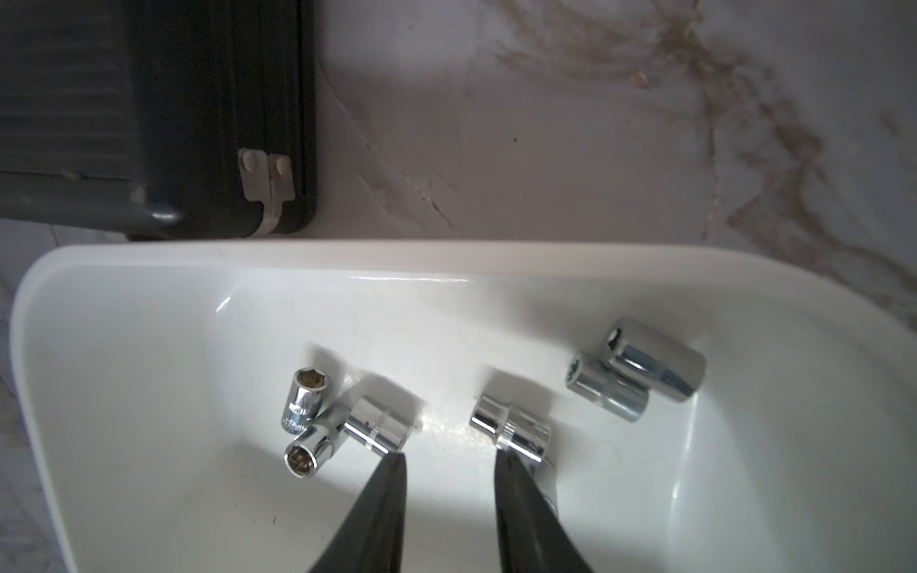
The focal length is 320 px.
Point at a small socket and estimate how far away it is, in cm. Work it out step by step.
Position in the image: (310, 380)
Edges: (287, 396), (321, 406)
Apparent span = sqrt((321 - 287)^2 + (406 - 396)^2) = 35 px
Physical span: about 1.6 cm
Depth = focal length * physical span / apparent span = 320 * 1.6 / 35 = 14.6 cm
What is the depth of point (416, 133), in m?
0.123
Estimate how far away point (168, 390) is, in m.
0.147
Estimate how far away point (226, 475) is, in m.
0.172
